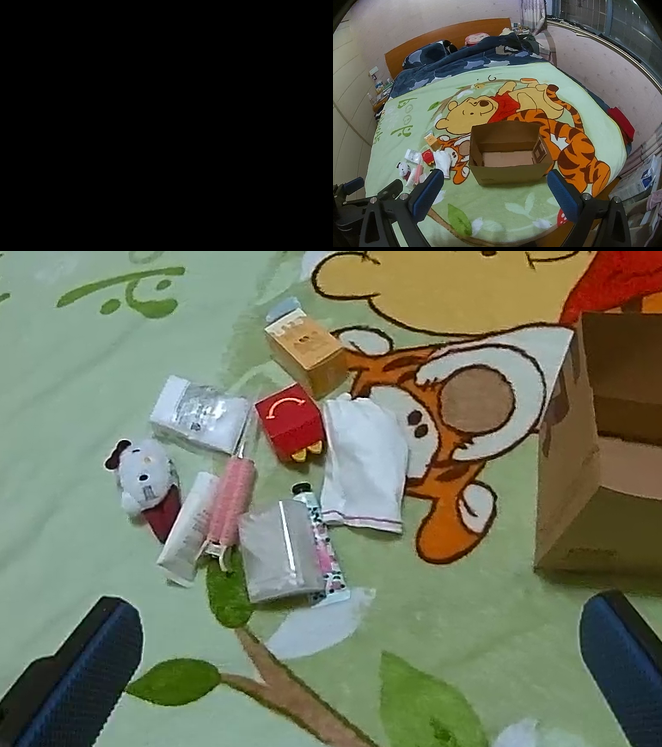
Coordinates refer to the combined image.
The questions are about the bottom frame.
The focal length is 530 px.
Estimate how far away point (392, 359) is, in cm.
54.3
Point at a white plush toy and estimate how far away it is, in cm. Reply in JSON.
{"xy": [145, 471], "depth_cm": 46.7}
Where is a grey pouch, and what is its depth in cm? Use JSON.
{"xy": [278, 549], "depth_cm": 43.1}
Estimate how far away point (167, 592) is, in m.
0.456
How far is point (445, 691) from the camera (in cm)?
39.5
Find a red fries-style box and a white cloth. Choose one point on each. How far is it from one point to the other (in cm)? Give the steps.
Red fries-style box: at (291, 424), depth ≈ 47.6 cm
White cloth: at (364, 463), depth ≈ 46.1 cm
Offset in the image plane ≈ 7.4 cm
Depth offset = 47.6 − 46.1 = 1.5 cm
Total distance = √(offset in the image plane² + depth offset²) = √(7.4² + 1.5²) = 7.6 cm
